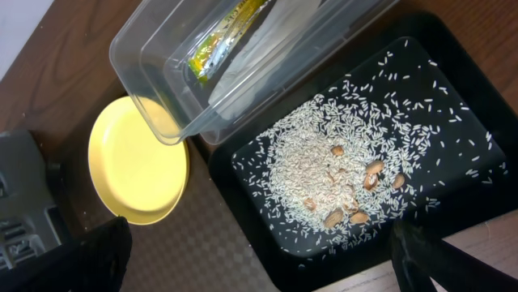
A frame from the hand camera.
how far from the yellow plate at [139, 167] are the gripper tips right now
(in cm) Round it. 35
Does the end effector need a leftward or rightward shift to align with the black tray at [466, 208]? right
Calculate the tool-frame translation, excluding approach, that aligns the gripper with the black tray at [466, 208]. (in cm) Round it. right by 20 / down by 9
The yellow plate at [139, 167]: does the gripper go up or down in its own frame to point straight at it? down
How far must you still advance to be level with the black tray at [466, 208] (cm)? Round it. 13
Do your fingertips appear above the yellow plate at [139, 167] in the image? no
